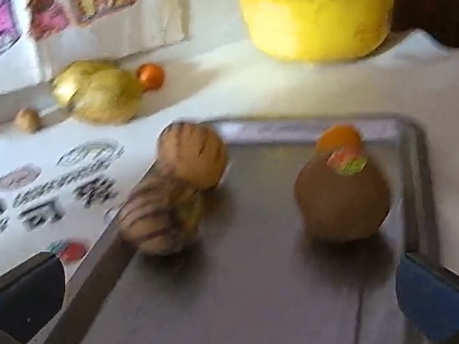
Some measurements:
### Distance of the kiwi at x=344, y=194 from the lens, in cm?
28.4 centimeters, roughly.

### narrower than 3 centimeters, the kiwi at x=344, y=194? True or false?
False

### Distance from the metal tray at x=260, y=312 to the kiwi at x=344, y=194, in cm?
They're about 8.1 centimeters apart.

